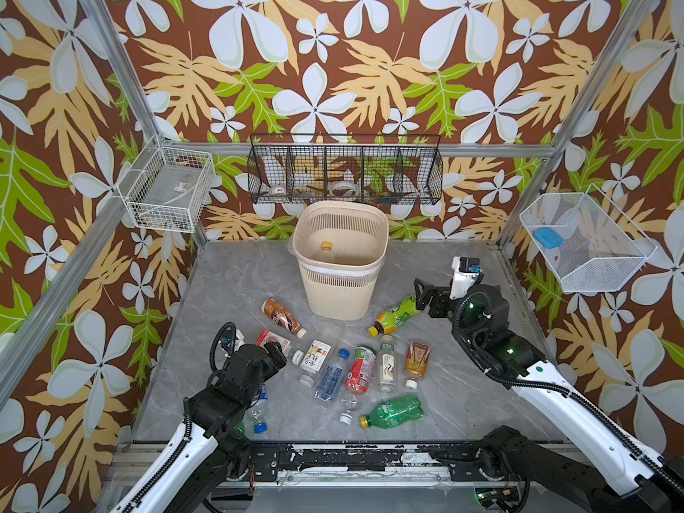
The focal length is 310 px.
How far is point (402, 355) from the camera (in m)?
0.93
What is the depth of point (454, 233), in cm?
124.2
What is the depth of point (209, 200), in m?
1.11
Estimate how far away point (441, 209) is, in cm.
114.9
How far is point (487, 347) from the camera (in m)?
0.57
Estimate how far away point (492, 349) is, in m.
0.55
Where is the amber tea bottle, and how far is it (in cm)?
(417, 354), 87.6 cm
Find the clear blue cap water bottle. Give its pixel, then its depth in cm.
(328, 387), 82.1 cm
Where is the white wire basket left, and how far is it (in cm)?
(167, 189), 86.3 cm
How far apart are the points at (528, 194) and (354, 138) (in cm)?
62.7
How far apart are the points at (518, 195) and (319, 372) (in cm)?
90.4
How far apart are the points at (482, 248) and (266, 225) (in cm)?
84.5
